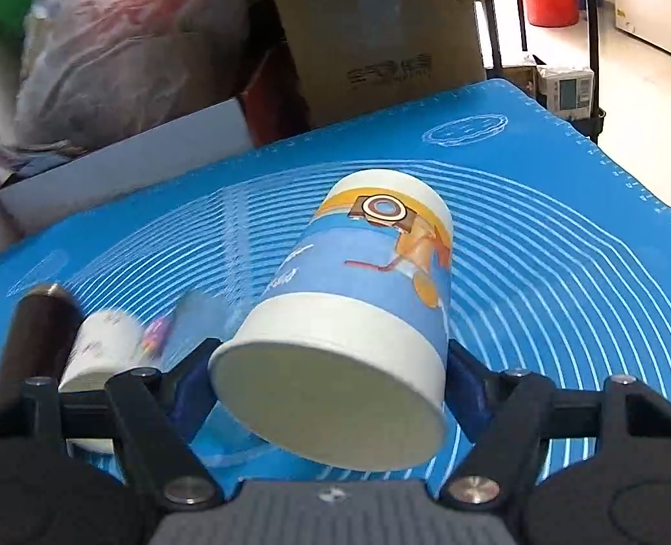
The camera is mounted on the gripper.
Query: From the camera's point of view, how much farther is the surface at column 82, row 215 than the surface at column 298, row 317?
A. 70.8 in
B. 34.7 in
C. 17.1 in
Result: C.
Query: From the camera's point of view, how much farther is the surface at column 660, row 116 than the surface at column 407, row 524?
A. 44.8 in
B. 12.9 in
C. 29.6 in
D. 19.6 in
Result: A.
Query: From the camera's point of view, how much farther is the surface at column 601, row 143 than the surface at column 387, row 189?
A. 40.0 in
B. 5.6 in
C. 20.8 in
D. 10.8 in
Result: A.
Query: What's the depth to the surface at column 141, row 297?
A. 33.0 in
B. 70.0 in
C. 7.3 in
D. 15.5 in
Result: D.
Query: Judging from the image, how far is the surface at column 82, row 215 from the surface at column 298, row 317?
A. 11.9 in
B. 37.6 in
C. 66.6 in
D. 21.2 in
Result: D.
